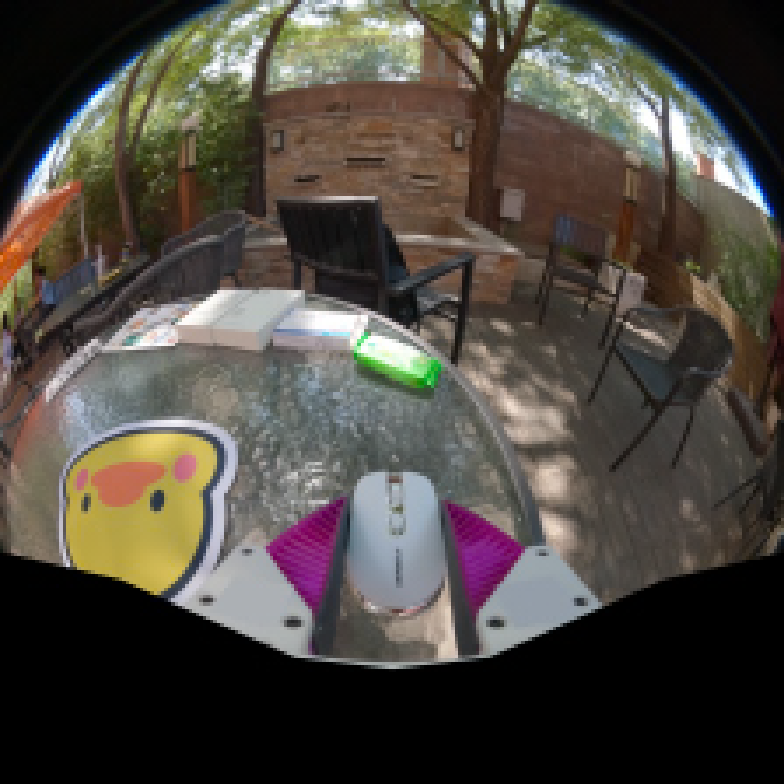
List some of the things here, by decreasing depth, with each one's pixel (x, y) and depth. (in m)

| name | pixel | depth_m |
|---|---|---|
| white box | [512, 201] | 3.265 |
| white box | [631, 295] | 2.343 |
| black patio chair | [579, 250] | 1.938 |
| black patio chair | [225, 222] | 1.734 |
| black patio chair | [348, 246] | 0.775 |
| black patio chair | [190, 271] | 0.659 |
| white box | [306, 330] | 0.343 |
| white box | [197, 330] | 0.336 |
| white box | [250, 327] | 0.330 |
| green plastic package | [390, 358] | 0.305 |

